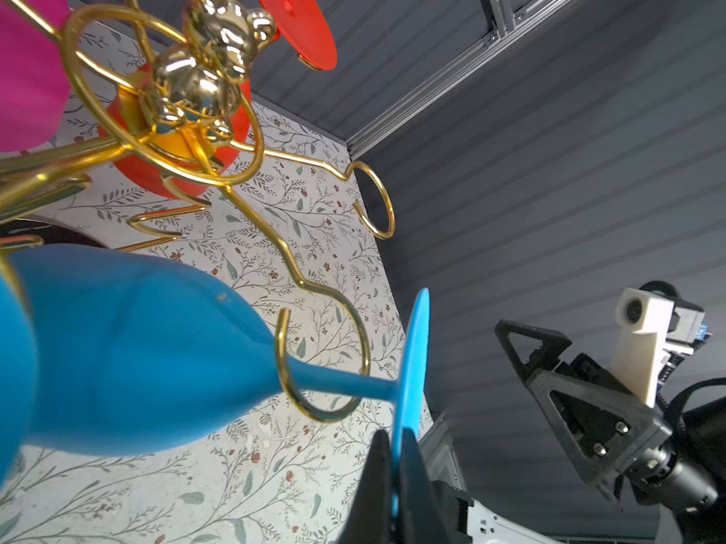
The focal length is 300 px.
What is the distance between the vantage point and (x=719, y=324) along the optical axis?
0.463 metres

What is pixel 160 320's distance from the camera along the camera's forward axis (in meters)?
0.115

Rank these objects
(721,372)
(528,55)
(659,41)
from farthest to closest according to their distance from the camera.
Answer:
(528,55) > (659,41) > (721,372)

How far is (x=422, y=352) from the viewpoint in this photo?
113 millimetres

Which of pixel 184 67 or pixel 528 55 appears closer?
pixel 184 67

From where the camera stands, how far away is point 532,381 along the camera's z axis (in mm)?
216

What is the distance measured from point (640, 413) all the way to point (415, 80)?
0.762 m

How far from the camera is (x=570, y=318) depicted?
59.4 centimetres

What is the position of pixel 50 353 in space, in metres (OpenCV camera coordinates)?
(-0.097, 0.024, 0.105)

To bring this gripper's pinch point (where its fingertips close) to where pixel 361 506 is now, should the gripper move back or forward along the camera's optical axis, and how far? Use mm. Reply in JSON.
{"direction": "back", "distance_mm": 28}

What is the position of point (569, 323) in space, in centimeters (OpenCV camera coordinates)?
(43.0, 10.0, 59.4)

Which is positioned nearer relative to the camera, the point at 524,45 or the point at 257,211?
the point at 257,211

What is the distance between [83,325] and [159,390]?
3.1 cm

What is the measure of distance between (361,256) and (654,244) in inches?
22.64

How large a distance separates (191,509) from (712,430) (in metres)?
0.477

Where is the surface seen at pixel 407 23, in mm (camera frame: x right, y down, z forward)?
(89, -449, 585)

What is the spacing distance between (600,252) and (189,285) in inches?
27.20

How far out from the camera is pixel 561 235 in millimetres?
599

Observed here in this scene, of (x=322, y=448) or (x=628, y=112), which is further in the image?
(x=628, y=112)

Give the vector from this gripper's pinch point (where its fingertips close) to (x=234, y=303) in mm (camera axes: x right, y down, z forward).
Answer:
(-61, -39, 39)

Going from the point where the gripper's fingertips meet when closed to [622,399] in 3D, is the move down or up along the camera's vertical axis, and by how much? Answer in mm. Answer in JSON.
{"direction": "down", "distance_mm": 32}

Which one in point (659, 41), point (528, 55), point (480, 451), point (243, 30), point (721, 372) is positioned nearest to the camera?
point (243, 30)

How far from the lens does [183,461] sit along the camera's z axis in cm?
33.6

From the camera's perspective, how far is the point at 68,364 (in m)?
0.105

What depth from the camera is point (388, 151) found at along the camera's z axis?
842 mm

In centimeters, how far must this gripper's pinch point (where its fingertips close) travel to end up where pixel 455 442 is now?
77.2

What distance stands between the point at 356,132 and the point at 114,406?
863 millimetres
